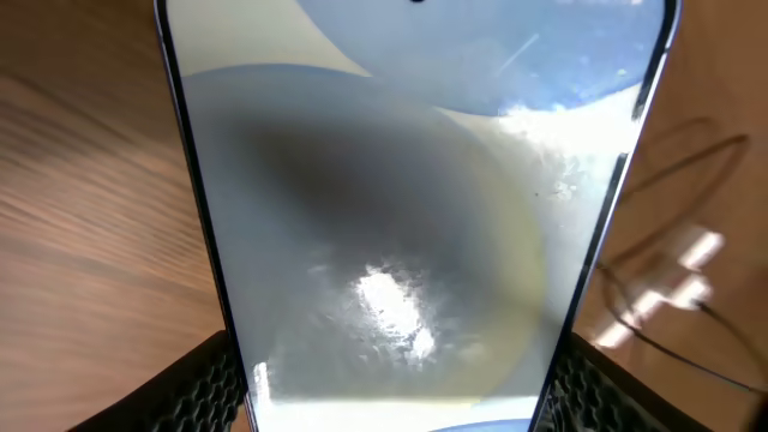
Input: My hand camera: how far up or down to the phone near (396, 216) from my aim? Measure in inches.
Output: up by 1.6 inches
